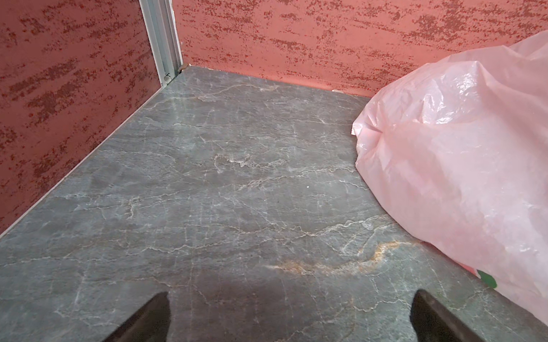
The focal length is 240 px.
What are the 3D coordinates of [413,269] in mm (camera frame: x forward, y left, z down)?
(201, -119, 79)

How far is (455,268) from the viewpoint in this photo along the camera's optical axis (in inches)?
7.97

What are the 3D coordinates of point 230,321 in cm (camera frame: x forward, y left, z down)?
(17.2, 2.9, 9.7)

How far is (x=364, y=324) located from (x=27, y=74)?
14.66 inches

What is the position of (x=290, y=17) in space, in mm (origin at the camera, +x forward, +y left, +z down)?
(374, -26, -224)

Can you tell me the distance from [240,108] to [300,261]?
8.82 inches

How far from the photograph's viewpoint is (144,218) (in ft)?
0.734

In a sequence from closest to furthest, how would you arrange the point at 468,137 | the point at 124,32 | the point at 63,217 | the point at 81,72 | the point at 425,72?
the point at 468,137 < the point at 63,217 < the point at 425,72 < the point at 81,72 < the point at 124,32

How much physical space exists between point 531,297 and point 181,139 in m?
0.333

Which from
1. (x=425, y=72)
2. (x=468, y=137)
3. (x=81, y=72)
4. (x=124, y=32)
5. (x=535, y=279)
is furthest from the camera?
(x=124, y=32)

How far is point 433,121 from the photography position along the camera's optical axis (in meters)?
0.224

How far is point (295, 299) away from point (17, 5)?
34.5 centimetres

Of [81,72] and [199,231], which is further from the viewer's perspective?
[81,72]

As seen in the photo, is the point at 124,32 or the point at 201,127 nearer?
the point at 201,127

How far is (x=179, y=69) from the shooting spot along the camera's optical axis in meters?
0.450

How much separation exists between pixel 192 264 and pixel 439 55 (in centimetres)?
43.1

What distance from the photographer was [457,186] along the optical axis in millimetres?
170

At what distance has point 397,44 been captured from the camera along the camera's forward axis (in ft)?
1.193

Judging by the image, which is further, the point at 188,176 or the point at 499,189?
the point at 188,176

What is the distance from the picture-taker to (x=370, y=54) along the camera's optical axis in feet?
1.256

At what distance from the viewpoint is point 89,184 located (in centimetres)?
24.6

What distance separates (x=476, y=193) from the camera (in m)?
0.163

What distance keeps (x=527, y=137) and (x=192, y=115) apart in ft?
1.112
